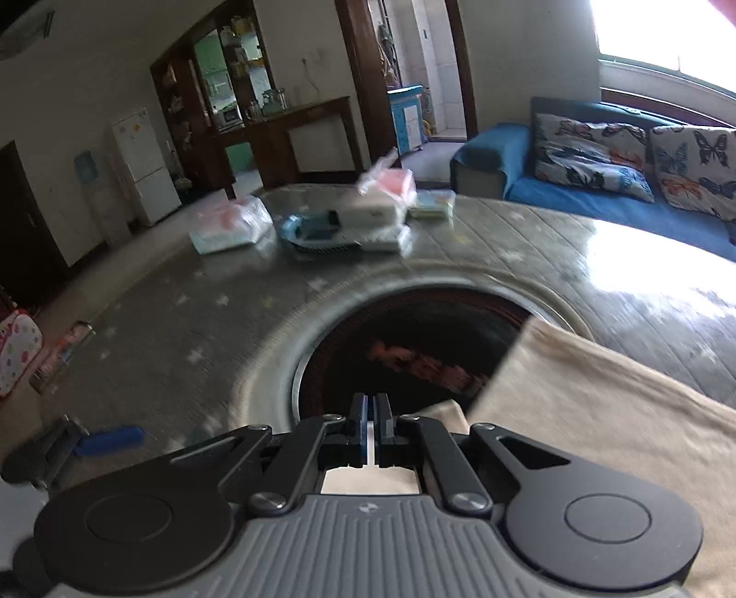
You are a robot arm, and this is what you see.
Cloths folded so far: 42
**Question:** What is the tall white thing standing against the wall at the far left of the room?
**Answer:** It's a white refrigerator.

**Question:** Pick the farther one: pixel (182, 195) or the cream garment located at (598, 414).
**Answer:** Pixel (182, 195)

**Question:** What's nearer the camera in this picture, pixel (374, 131) or pixel (424, 393)?
**Answer:** Pixel (424, 393)

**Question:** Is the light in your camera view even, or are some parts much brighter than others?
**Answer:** It's uneven, with a glaring window at the top right and much of the room in shadow.

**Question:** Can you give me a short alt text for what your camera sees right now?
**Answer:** A black two-fingered gripper over a grey patterned table with a beige cloth on it, in a dim living room.

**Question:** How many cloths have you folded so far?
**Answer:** 42 cloths

**Question:** What depth would a depth sensor at the camera report for pixel (283, 255), in millimetres?
**Answer:** 475 mm

**Question:** Tell me the distance between pixel (283, 255) and pixel (374, 131). Use millimetres.
**Answer:** 2179 mm

